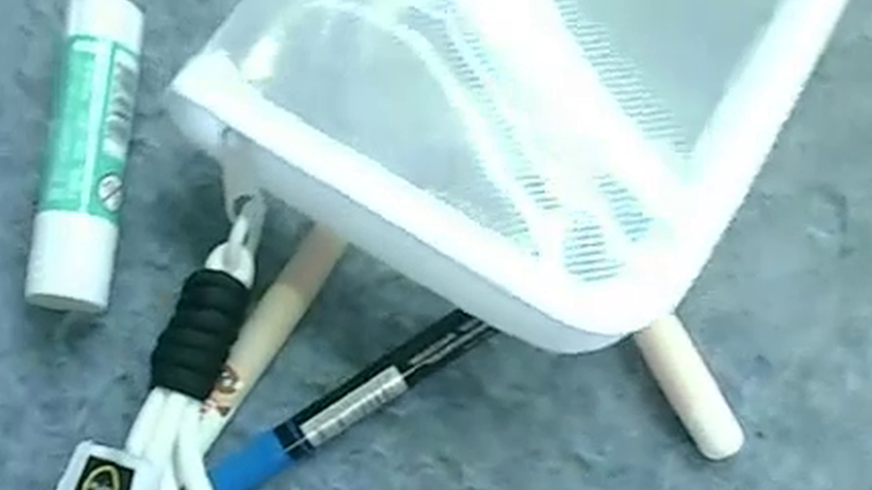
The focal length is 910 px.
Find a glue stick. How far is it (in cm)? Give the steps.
Position in the image: (82, 145)
Opposite edges: (50, 146), (126, 156)
Size in the image = sqrt((126 - 50)^2 + (156 - 146)^2) = 77 px
Physical size ≈ 1.8 cm
Depth = focal length * physical size / size in the image = 910 * 1.8 / 77 = 21.3 cm
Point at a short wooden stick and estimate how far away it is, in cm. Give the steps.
Position in the image: (690, 387)
Opposite edges: (669, 402), (711, 378)
Size in the image = sqrt((711 - 669)^2 + (402 - 378)^2) = 48 px
Physical size ≈ 1.2 cm
Depth = focal length * physical size / size in the image = 910 * 1.2 / 48 = 22.8 cm
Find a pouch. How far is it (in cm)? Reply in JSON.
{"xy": [574, 76], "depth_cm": 22.6}
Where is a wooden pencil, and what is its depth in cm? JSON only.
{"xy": [285, 318], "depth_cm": 23.3}
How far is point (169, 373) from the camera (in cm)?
21.4
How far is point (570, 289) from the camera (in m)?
0.197
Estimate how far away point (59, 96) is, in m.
0.232
